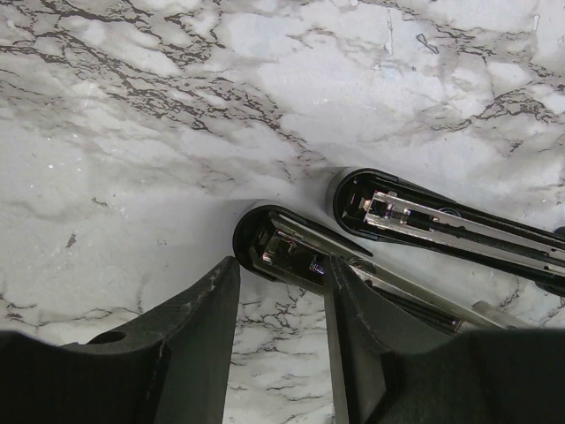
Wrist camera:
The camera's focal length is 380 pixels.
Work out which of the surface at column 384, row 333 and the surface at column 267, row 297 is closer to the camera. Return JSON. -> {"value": "surface at column 384, row 333"}
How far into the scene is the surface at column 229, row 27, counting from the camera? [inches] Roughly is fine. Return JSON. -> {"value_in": 6}
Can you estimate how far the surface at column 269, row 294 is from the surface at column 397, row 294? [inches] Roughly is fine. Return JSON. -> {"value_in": 2}
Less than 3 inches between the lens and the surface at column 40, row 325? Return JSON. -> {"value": false}
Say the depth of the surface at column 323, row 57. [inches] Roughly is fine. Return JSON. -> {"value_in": 6}
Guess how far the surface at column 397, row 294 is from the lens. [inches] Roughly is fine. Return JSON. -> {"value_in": 7}
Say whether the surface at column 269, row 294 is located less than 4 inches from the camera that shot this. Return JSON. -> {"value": false}
